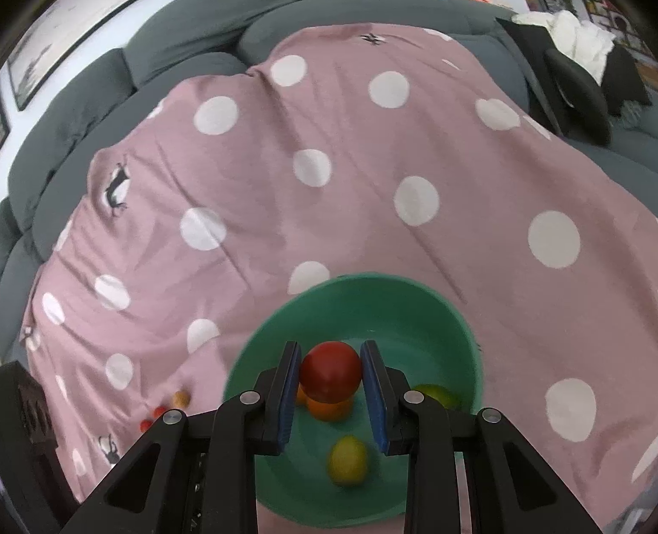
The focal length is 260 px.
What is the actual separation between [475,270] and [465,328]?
159 millimetres

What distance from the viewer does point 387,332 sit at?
0.251 metres

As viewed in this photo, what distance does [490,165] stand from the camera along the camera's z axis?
0.273m

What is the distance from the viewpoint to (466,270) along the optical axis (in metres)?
0.287

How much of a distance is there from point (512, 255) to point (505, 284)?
1.41 inches

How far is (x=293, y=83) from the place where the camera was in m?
0.357

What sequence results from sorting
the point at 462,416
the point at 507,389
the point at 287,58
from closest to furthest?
1. the point at 462,416
2. the point at 507,389
3. the point at 287,58

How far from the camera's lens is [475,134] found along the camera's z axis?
0.926ft

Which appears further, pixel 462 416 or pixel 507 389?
pixel 507 389

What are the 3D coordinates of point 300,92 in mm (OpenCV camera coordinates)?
(-47, -290, 362)

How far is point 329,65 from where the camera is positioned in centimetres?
34.3

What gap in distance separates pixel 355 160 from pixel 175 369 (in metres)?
0.438

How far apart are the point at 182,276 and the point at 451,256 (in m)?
0.385

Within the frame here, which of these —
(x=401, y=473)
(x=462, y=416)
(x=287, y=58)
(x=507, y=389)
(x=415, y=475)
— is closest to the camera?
(x=415, y=475)

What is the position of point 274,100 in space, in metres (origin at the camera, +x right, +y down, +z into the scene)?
(-0.092, -0.281, 0.371)

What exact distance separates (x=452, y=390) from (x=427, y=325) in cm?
6.1

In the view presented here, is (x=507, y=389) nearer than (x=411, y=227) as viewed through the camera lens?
Yes

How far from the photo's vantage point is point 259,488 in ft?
0.434

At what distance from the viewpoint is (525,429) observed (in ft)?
0.484

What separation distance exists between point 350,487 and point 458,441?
0.167 meters

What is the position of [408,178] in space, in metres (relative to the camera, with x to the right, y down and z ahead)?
(0.110, -0.125, 0.341)

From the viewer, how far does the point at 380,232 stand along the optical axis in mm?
371

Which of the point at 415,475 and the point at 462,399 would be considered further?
the point at 462,399
